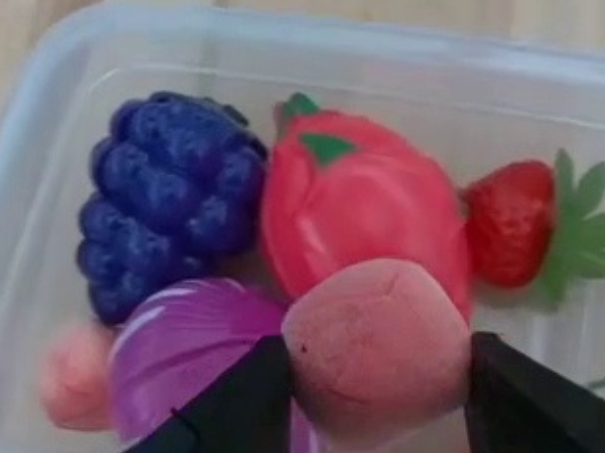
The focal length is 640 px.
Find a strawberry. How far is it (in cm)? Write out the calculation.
Position in the image: (541, 232)
Edges: (530, 161), (569, 280)
Apparent span = √((569 - 530)² + (280 - 161)²) = 125 px
True span ≈ 3.1 cm
Distance from the camera = focal length × true span / apparent span = 640 × 3.1 / 125 = 15.9 cm
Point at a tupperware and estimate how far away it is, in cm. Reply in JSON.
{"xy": [236, 53], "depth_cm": 16.8}
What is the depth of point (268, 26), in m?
0.154
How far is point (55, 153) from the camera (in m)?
0.165
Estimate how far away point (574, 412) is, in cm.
7.4
